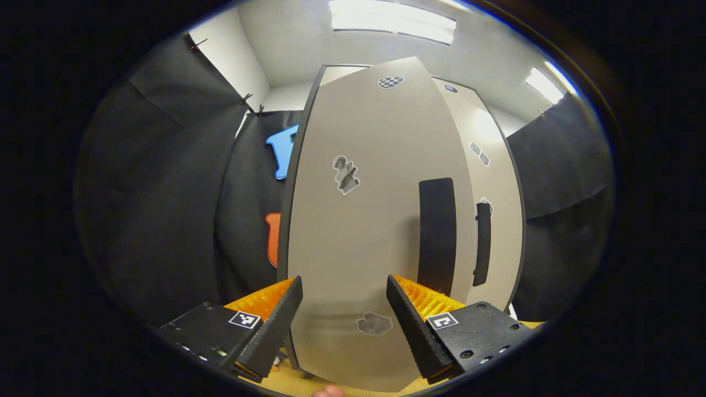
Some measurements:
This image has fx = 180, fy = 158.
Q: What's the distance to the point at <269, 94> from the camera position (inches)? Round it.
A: 60
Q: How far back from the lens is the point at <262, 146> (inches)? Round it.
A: 34
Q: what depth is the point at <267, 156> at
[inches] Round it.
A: 34
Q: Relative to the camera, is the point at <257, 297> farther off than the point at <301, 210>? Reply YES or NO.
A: NO
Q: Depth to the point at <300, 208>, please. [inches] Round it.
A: 11
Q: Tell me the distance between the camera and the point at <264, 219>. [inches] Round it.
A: 31
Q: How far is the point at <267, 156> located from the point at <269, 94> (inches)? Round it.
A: 54
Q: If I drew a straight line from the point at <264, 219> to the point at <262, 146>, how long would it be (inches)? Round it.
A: 18
